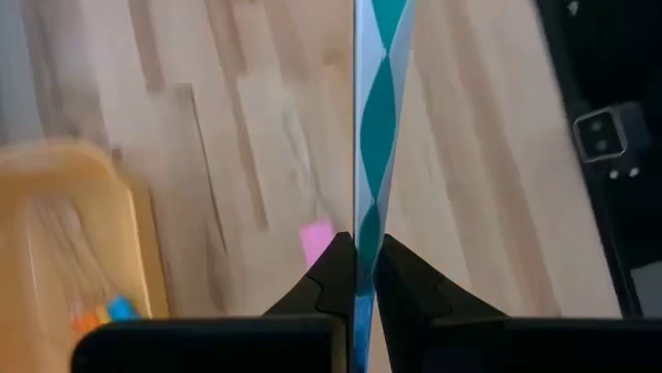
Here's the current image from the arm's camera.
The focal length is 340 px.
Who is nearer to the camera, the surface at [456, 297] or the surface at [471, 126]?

surface at [456, 297]

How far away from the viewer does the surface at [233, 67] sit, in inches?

13.0

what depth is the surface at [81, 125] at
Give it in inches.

12.6

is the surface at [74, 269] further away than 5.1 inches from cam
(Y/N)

Y

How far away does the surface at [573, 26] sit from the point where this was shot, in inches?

13.4

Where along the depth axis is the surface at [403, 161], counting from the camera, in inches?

13.0

